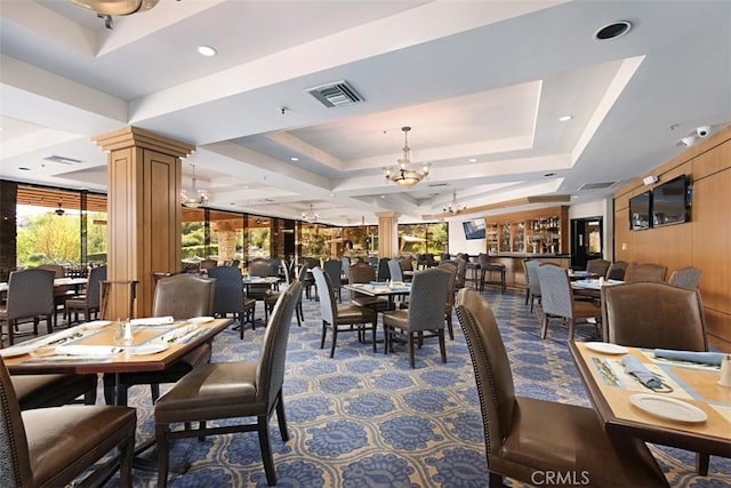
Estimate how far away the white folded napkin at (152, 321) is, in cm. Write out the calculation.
Opposite edges: (131, 323), (174, 320)
Actual span: about 30.4 cm
Span in pixels = sqrt((174 - 131)^2 + (323 - 320)^2) = 43 px
Focal length: about 350 px
Depth = focal length * actual span / span in pixels = 350 * 30.4 / 43 = 247.4 cm
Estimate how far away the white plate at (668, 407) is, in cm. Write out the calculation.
Opposite edges: (629, 399), (708, 418)
Actual span: about 25.4 cm
Span in pixels = sqrt((708 - 629)^2 + (418 - 399)^2) = 81 px
Depth = focal length * actual span / span in pixels = 350 * 25.4 / 81 = 109.8 cm
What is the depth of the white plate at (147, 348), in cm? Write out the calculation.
Opposite edges: (130, 350), (168, 348)
Actual span: about 19.7 cm
Span in pixels = sqrt((168 - 130)^2 + (350 - 348)^2) = 38 px
Depth = focal length * actual span / span in pixels = 350 * 19.7 / 38 = 181.4 cm
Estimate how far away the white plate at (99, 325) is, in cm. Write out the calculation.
Opposite edges: (85, 326), (111, 322)
Actual span: about 18.5 cm
Span in pixels = sqrt((111 - 85)^2 + (326 - 322)^2) = 26 px
Depth = focal length * actual span / span in pixels = 350 * 18.5 / 26 = 249.0 cm
